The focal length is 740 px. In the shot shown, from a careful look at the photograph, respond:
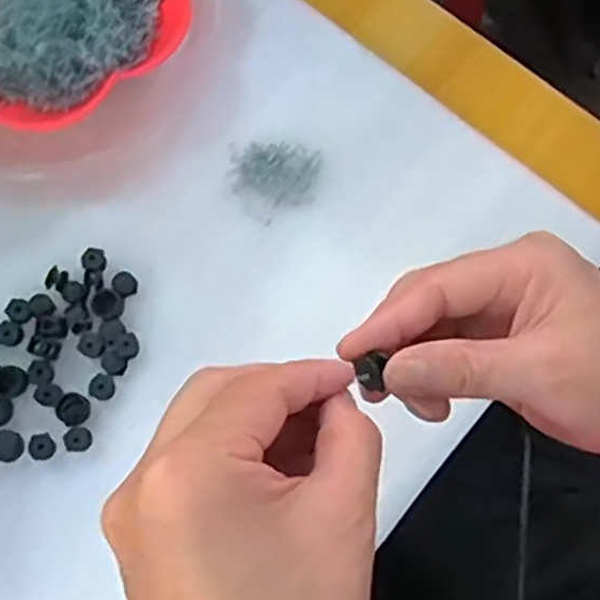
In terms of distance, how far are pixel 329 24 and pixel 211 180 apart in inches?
5.35

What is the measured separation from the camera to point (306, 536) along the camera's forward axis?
0.209 meters

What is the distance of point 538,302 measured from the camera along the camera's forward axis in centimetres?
27.5

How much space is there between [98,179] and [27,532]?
216mm

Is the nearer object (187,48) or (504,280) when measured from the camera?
(504,280)

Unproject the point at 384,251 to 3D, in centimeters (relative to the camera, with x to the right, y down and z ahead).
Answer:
(5.4, -3.1, 46.7)

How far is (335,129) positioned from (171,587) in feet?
1.110

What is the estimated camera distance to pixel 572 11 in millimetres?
908

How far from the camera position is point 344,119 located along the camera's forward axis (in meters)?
0.479

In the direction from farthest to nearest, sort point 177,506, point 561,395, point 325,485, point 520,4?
point 520,4, point 561,395, point 325,485, point 177,506

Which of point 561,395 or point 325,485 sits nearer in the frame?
point 325,485

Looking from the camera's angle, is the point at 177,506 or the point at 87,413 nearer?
the point at 177,506

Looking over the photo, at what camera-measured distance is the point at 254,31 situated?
19.73 inches

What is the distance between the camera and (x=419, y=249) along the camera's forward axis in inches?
18.35

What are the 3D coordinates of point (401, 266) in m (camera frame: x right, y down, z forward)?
(0.064, -0.021, 0.465)

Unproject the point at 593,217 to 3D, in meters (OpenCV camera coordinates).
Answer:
(0.182, -0.051, 0.455)

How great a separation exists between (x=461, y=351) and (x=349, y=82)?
0.272m

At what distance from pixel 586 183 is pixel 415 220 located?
112 millimetres

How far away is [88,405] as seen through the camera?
0.432 meters

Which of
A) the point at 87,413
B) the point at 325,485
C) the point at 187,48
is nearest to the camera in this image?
the point at 325,485

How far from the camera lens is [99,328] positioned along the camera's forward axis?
0.444 m

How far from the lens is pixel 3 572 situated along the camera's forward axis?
42.1cm

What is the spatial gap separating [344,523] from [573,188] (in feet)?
1.067
